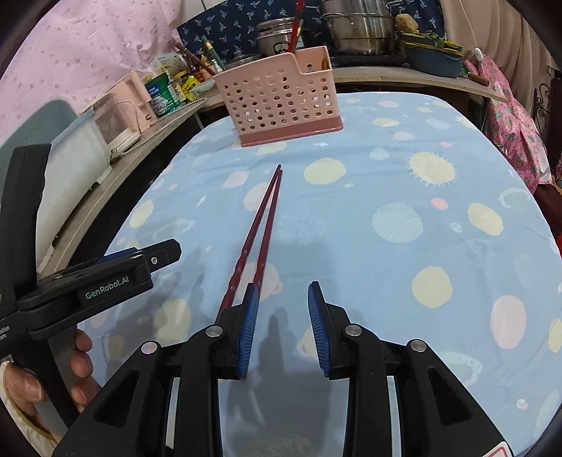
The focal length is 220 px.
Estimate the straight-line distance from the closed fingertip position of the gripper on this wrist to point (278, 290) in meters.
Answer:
0.046

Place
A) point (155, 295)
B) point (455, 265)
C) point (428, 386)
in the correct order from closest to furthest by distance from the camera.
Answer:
1. point (428, 386)
2. point (455, 265)
3. point (155, 295)

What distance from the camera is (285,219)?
221 millimetres

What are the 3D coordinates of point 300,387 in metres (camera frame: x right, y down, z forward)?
(0.012, 0.103, 0.121)

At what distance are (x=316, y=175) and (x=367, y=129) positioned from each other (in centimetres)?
14.2

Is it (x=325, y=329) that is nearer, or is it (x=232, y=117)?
(x=325, y=329)

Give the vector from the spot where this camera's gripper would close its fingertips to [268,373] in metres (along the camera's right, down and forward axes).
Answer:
(-0.011, 0.061, 0.004)

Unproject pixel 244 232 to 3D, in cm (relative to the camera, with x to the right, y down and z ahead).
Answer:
(-4.0, -0.4, 22.7)

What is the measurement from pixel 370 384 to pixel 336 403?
8.7 cm

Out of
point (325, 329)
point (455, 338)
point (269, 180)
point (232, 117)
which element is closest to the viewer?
point (325, 329)

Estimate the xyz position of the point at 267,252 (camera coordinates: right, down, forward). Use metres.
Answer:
(-0.014, 0.015, 0.201)

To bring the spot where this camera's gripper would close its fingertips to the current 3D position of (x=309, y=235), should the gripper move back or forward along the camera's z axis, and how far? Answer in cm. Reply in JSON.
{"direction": "forward", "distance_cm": 7.1}

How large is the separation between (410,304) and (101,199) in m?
0.502

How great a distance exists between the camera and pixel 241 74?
10.21 inches

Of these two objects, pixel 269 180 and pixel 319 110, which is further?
pixel 319 110

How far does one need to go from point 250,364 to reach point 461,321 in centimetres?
16.0

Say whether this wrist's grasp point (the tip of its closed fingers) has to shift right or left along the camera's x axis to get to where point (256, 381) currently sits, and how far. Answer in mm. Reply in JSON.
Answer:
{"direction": "left", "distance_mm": 19}

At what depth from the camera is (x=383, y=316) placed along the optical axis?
136 mm

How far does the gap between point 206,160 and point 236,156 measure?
2.99 inches

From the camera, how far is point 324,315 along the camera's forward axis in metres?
0.089

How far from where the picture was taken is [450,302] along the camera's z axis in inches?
4.78

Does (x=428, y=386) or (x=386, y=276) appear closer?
(x=428, y=386)

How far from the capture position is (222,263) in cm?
21.0

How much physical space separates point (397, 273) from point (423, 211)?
0.247ft

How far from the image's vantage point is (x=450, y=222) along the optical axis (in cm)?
16.1

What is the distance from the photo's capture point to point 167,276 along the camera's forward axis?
0.219 m

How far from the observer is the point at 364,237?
0.599ft
